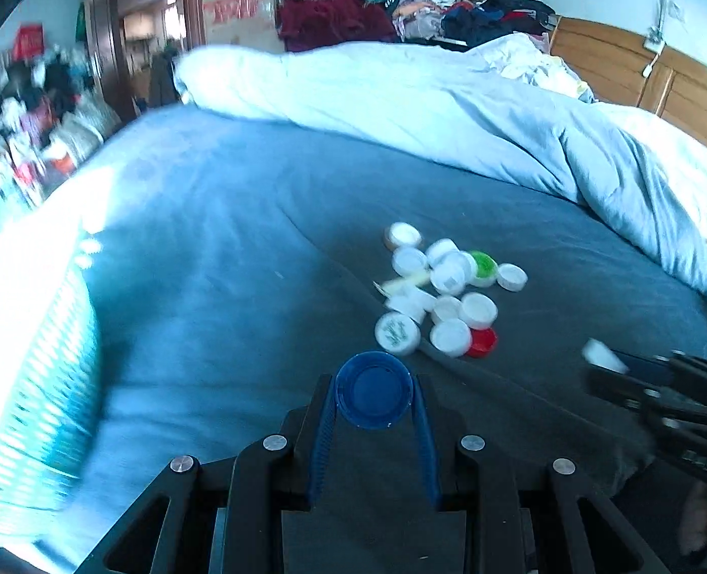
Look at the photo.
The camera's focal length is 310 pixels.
the spot at pixel 462,63/the spot at pixel 455,221 closer to camera	The spot at pixel 455,221.
the spot at pixel 268,321 camera depth	9.5 in.
the spot at pixel 473,394 depth value	7.7 in.
camera depth of the spot at pixel 155,462	6.1 in.
